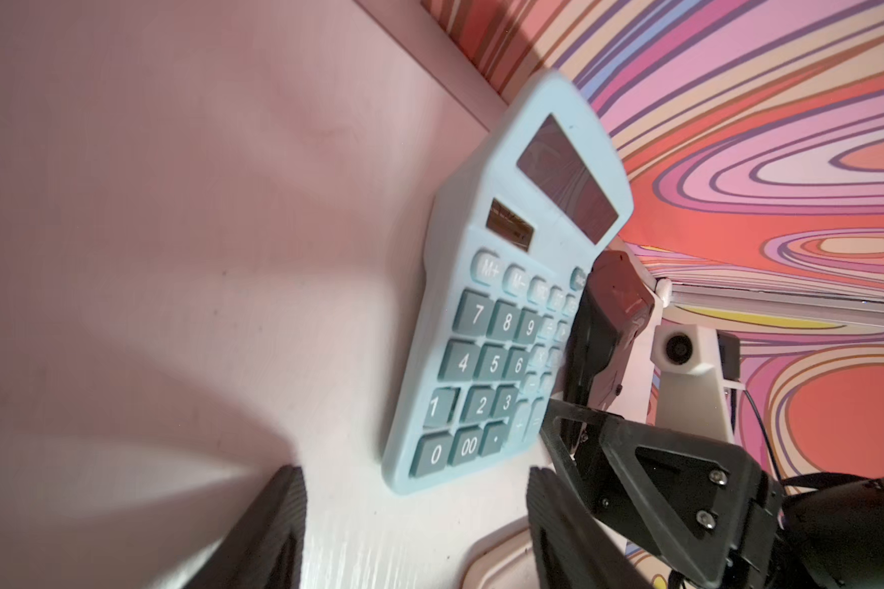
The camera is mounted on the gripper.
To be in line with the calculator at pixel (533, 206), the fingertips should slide 0.036 m right.
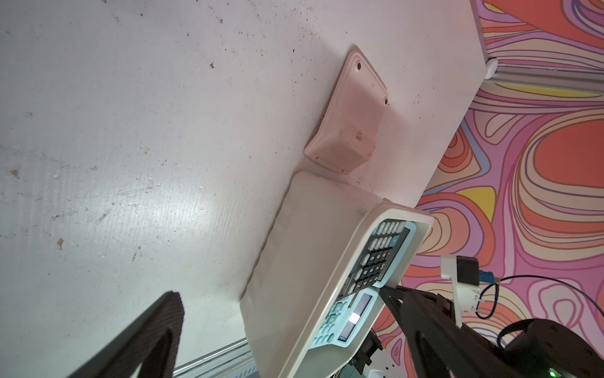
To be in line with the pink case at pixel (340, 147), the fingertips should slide 0.054 m right.
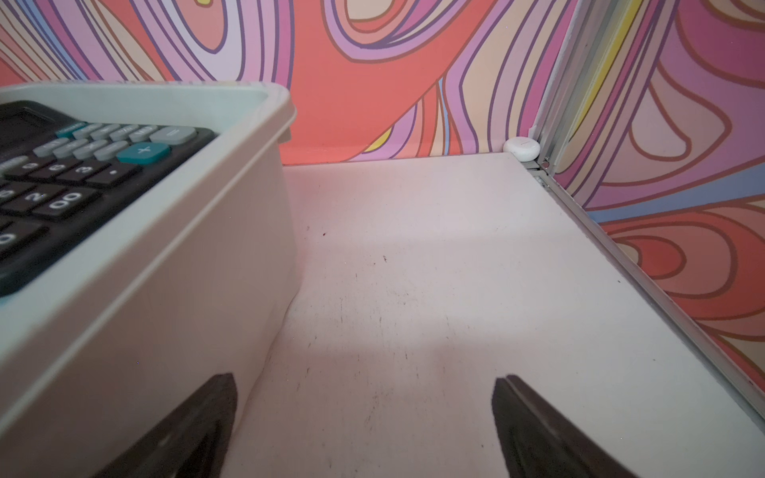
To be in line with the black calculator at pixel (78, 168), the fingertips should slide 0.142 m left.
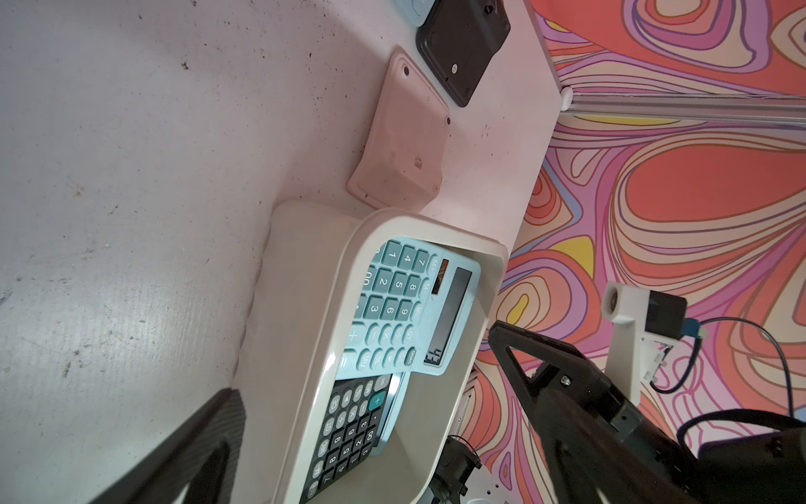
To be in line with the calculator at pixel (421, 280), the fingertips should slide 0.015 m right.
